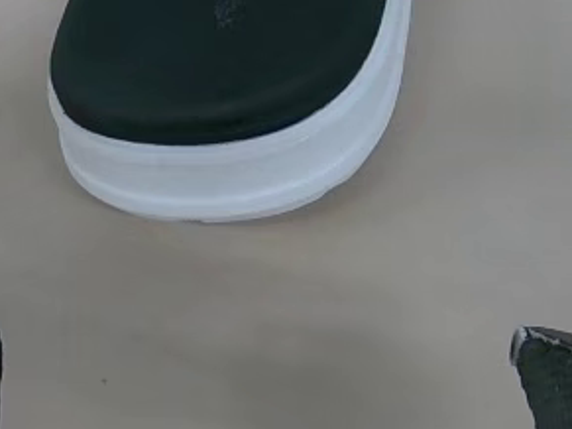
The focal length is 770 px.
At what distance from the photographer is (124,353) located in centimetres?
14.3

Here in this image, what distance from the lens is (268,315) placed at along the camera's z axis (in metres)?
0.146

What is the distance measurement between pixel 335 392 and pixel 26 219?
0.082 metres

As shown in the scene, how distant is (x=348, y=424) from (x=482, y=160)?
6.7 centimetres

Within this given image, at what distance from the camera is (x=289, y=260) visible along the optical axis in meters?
0.154

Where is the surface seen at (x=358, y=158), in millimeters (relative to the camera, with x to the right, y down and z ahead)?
(13, -10, 151)

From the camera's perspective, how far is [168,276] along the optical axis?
0.507 ft

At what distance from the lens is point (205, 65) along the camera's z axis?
0.149m

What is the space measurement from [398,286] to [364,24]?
0.050 m

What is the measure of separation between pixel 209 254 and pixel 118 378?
1.30 inches

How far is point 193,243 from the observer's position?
16.0 cm

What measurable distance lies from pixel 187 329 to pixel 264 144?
3.8 cm

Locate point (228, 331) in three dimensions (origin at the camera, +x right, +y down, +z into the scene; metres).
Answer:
(-0.011, 0.022, 0.144)

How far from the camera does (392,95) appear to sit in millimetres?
158

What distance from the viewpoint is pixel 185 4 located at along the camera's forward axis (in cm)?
16.1

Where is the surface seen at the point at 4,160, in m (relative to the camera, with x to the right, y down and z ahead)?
(-0.068, -0.013, 0.179)

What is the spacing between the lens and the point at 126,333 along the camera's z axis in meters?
0.146
